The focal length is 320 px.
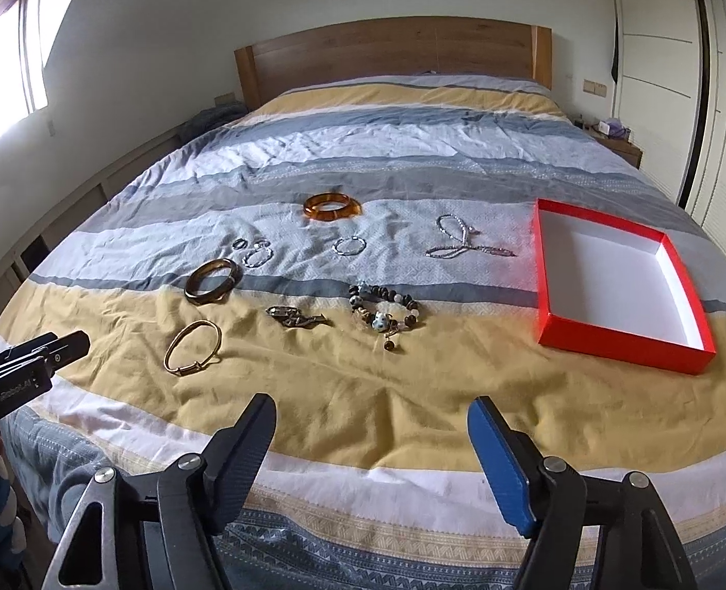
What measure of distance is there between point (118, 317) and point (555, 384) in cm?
50.6

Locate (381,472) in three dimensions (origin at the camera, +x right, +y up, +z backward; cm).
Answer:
(1.2, -11.8, -18.8)

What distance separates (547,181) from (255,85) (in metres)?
1.903

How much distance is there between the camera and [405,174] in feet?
1.786

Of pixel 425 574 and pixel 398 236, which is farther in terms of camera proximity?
pixel 398 236

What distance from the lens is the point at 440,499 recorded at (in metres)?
0.163

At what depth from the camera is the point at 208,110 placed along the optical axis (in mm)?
1717

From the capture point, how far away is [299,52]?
146.5 cm

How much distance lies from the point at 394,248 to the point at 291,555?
32.1cm

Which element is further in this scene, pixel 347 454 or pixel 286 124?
pixel 286 124

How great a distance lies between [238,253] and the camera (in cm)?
40.4

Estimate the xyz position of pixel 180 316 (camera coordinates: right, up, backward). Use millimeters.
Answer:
(-212, -22, -326)

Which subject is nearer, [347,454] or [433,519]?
[433,519]

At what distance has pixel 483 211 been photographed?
0.412 m

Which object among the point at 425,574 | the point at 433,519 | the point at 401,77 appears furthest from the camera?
the point at 401,77

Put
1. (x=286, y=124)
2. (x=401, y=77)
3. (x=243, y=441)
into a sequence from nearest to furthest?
(x=243, y=441), (x=286, y=124), (x=401, y=77)

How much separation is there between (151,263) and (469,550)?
54.0 cm

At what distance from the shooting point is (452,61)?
1367mm

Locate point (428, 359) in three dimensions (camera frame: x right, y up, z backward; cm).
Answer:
(5.3, -5.2, -25.0)

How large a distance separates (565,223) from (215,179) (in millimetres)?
762

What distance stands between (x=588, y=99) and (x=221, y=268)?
2178 mm

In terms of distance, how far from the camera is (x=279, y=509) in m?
0.160

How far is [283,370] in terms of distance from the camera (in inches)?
10.00
